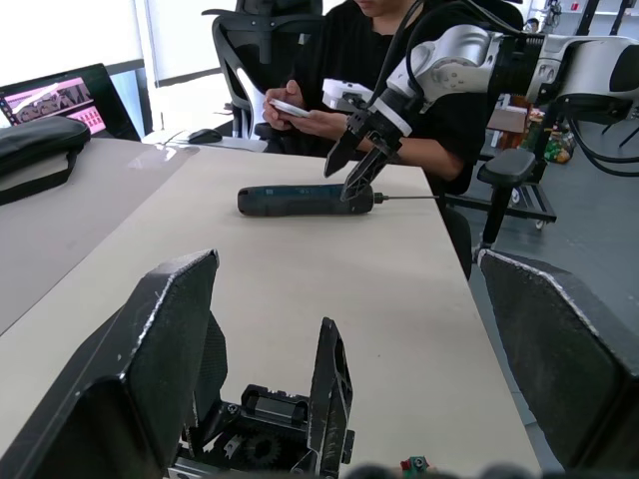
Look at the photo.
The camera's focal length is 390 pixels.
> Judging from the image, how far is the spot at pixel (491, 56) from the seated person located at (329, 71)?
66.2 cm.
> What's the straight distance from the spot at pixel (435, 262) over to the spot at pixel (503, 170)?
50.9 cm.
> I'd like the distance from the camera to the spot at pixel (491, 56).
38.4 cm.
> Would the seated person located at (329, 71) be farther from the viewpoint than the spot at pixel (504, 307)? Return a boolean.
True
